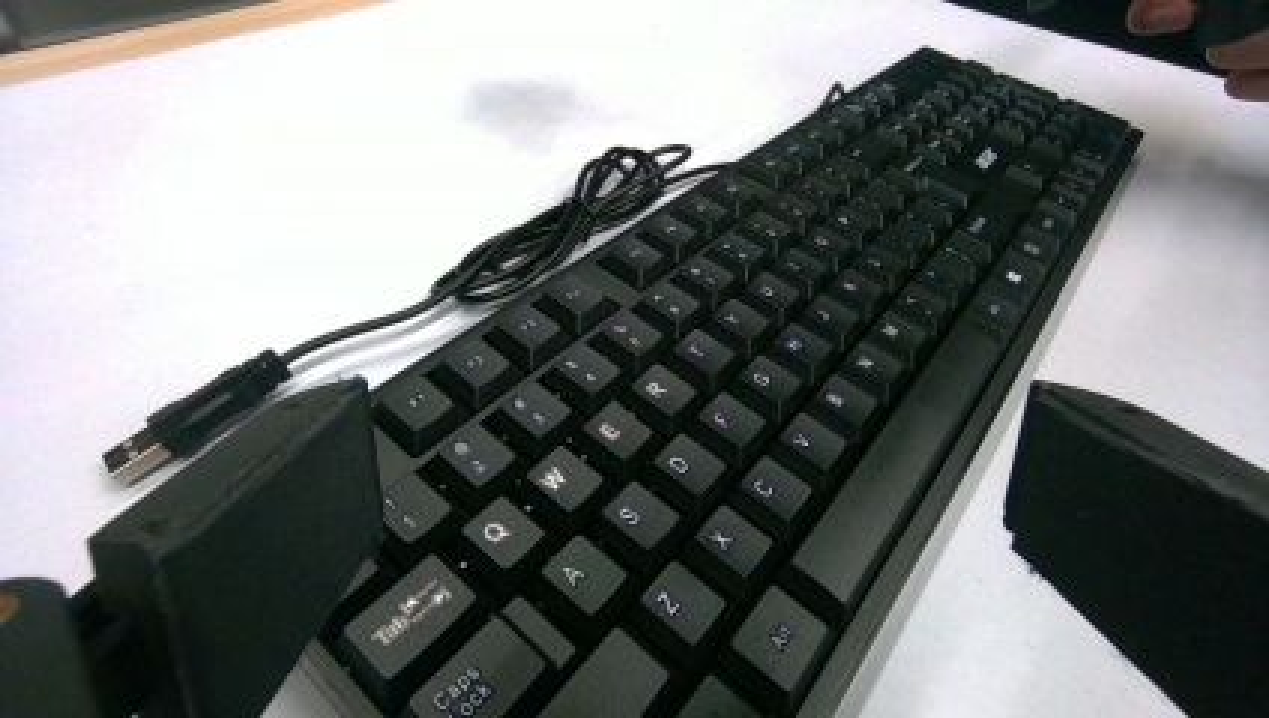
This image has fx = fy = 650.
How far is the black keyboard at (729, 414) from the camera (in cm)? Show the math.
True size ≈ 12.8 cm
Edges: (516, 299), (935, 525)
Apparent size = √((935 − 516)² + (525 − 299)²) = 476 px
Depth = focal length × true size ÷ apparent size = 650 × 12.8 ÷ 476 = 17.5 cm
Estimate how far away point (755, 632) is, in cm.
13.2
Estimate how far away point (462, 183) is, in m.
0.269
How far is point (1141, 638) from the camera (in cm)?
6.4
